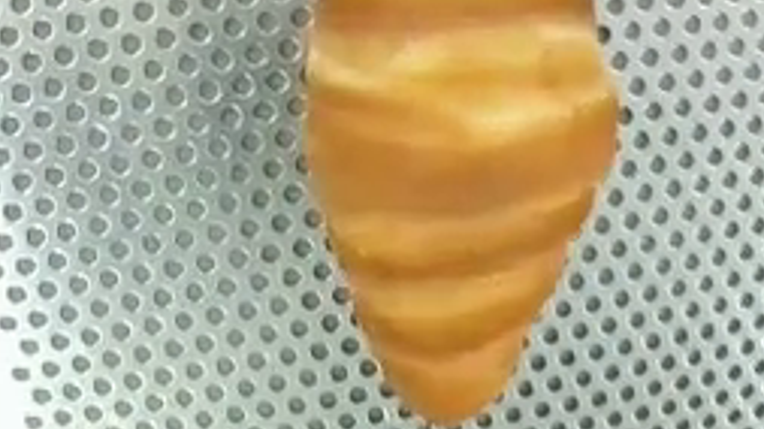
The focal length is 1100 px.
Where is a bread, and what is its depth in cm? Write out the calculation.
Location: (460, 110)
Edge pixels: (306, 102), (614, 102)
Size in the image = 614 - 306 = 308 px
Actual size ≈ 6.6 cm
Distance = focal length · actual size / size in the image = 1100 · 6.6 / 308 = 23.6 cm
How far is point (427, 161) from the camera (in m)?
0.220
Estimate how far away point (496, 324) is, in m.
0.246
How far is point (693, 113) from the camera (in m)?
0.275
